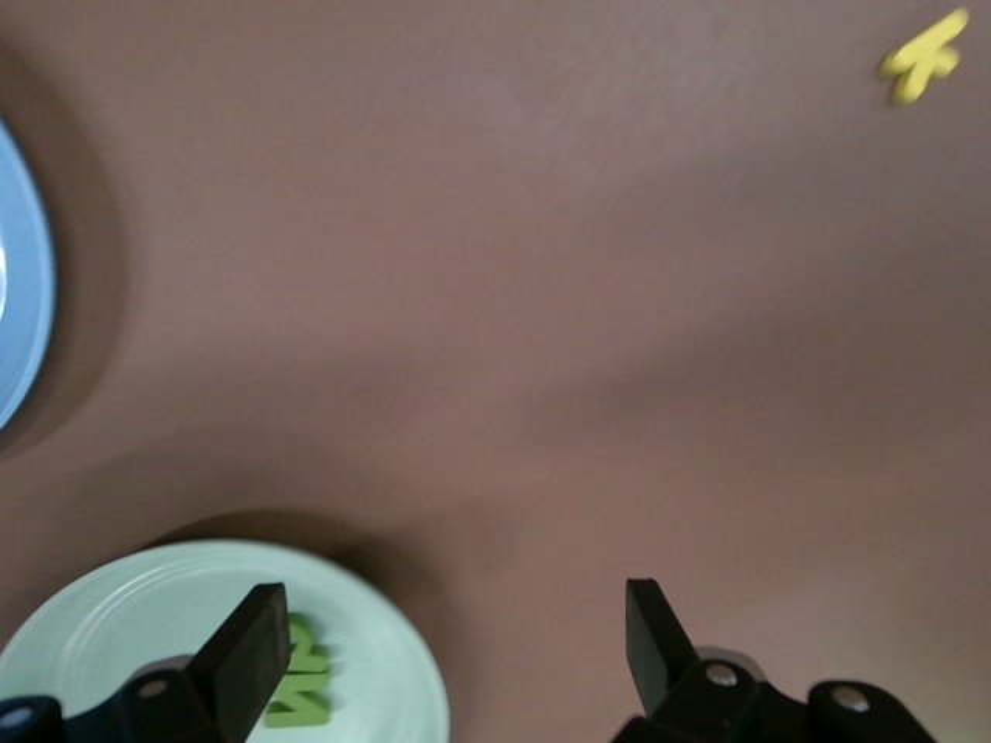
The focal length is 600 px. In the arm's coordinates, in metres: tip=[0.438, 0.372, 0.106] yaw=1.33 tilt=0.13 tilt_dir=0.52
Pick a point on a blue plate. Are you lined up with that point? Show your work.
Blue plate: at (25, 240)
Spot straight below the gripper: (450, 454)
Error right in the image ≈ -0.156 m
Error up in the image ≈ 0.097 m
Image right, in the arm's axes = (cos(yaw), sin(yaw)) = (cos(1.33), sin(1.33)) = (0.238, 0.971)
Image up, in the arm's axes = (-sin(yaw), cos(yaw)) = (-0.971, 0.238)
Move = error right × image right + error up × image up = -0.156 × (0.238, 0.971) + 0.097 × (-0.971, 0.238) = (-0.131, -0.128) m
New position = tip + move = (0.438, 0.372) + (-0.131, -0.128) = (0.307, 0.244) m
Length of the move = √((-0.131)² + (-0.128)²) = 0.183 m
Lined up (within 0.02 m)? 0.183 ≥ 0.02, so no
